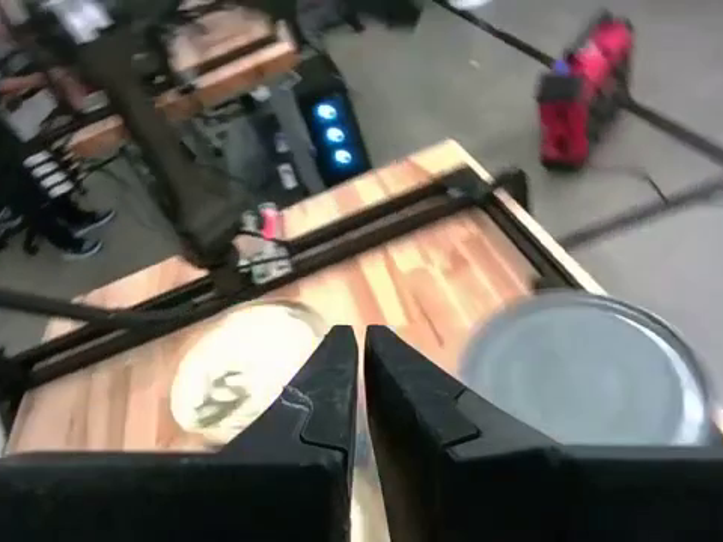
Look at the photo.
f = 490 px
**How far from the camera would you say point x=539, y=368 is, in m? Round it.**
Its depth is about 0.23 metres.

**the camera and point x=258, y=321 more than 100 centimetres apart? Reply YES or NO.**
NO.

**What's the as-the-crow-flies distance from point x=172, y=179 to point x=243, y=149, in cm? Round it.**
Just about 223 centimetres.

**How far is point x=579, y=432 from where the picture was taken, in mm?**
Looks like 208 millimetres.

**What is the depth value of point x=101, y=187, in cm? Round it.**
Maybe 291 centimetres.

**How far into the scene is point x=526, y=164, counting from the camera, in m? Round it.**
The depth is 2.17 metres.

